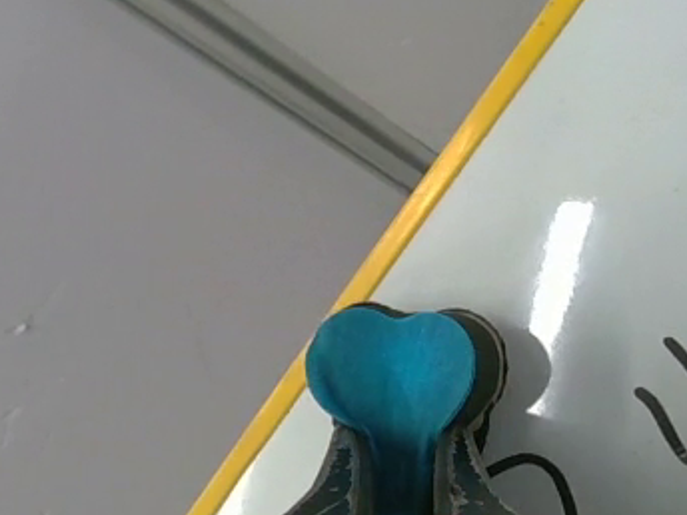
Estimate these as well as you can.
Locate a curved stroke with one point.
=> <566, 490>
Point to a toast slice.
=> I don't see a toast slice.
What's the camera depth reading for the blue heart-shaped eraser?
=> 13.1 cm
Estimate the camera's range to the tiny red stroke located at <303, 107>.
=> I don't see any tiny red stroke in this image.
